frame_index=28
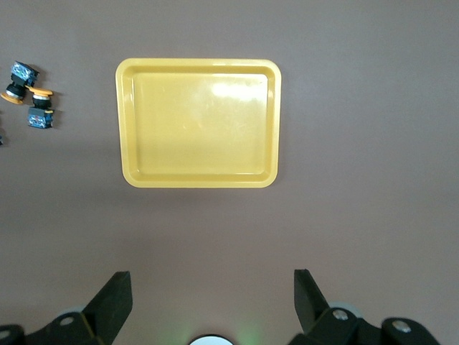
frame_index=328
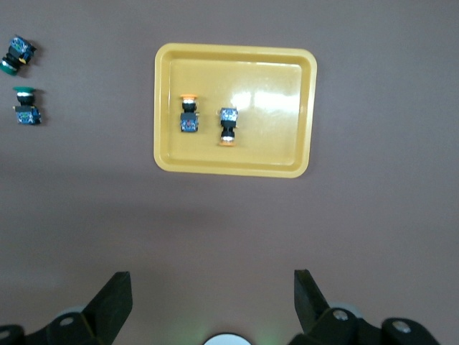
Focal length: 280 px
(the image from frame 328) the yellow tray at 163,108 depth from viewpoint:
596 mm
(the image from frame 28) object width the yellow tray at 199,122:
331 mm
